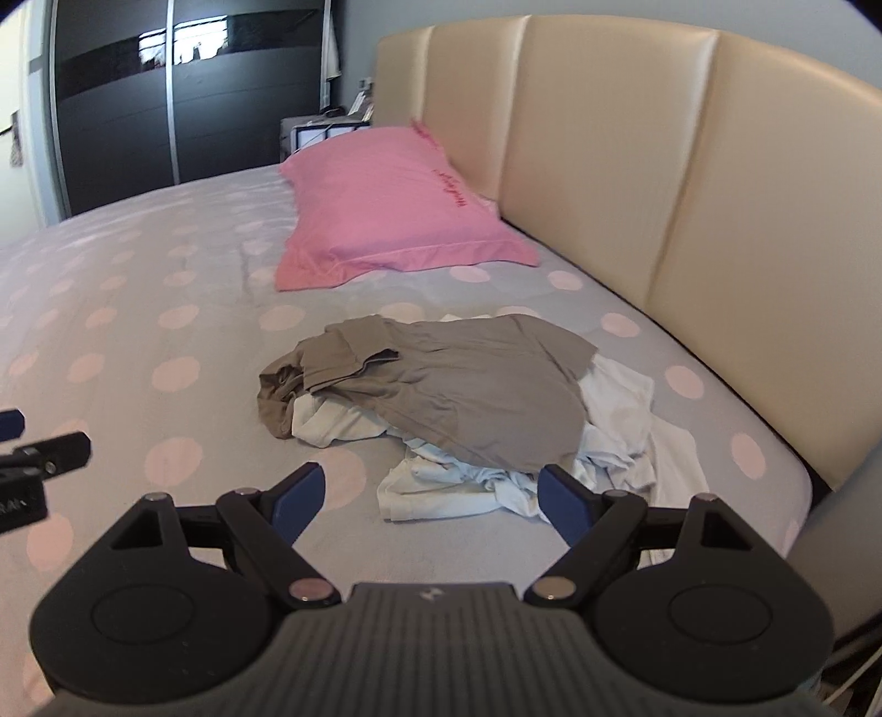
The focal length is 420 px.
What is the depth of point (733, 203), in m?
0.44
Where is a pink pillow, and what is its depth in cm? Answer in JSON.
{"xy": [381, 200], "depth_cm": 72.9}
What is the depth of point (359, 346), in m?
0.42
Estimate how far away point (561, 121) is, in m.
0.69
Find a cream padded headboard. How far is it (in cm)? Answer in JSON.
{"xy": [705, 170], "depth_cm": 46.5}
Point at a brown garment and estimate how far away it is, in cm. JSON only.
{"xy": [491, 391], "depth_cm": 37.8}
